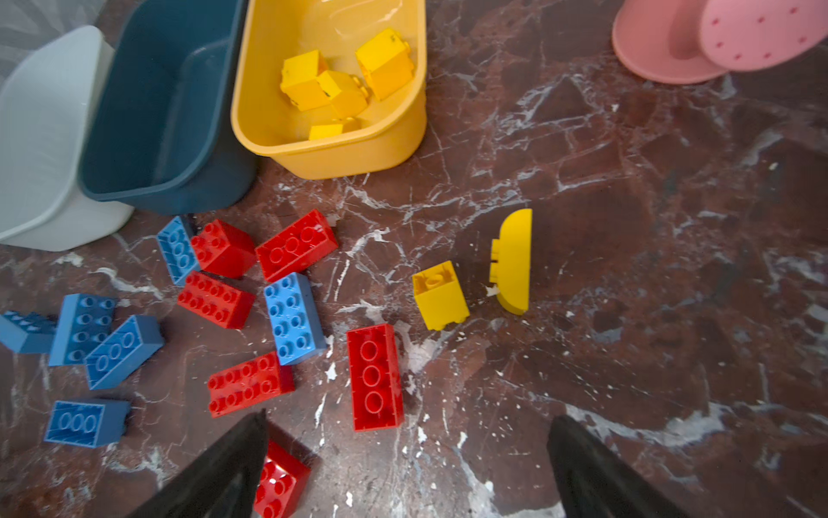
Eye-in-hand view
Q: If the wrist turned the camera away from the yellow tub at 289,27, would it be turning left or right?
A: right
Q: If you faced the camera, which of your ears, left or right, would be farther from the yellow tub at 289,27?
A: left
